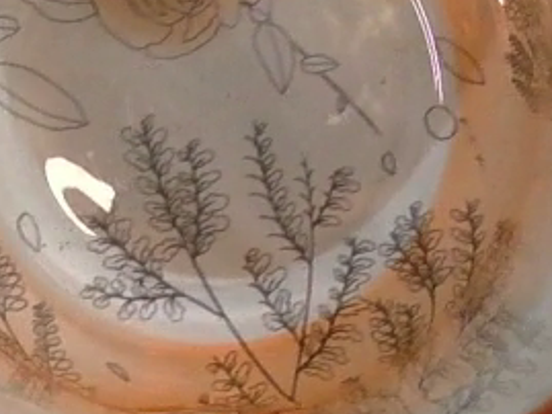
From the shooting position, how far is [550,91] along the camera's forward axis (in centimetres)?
14.2

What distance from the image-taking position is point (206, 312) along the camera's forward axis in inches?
5.59

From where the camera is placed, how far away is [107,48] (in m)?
0.138

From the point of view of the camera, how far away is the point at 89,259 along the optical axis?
0.139 metres

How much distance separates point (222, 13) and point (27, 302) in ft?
0.201

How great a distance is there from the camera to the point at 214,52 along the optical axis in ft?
0.458

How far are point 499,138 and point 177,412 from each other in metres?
0.075

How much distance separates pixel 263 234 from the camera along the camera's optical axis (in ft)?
0.467

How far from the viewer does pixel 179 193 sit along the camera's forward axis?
14.0 cm

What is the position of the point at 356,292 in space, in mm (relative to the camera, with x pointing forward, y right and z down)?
(145, 14, 15)

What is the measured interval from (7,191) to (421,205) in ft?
0.240

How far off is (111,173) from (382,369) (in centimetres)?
6.0

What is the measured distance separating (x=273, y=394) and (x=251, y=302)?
17mm

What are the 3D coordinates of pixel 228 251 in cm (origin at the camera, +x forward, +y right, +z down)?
(14.2, -0.8, 0.8)

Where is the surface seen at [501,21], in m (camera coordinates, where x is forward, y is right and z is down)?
(0.145, 0.040, -0.033)

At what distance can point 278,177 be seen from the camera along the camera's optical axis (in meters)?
0.142

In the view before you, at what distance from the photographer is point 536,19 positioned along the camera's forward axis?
0.142m
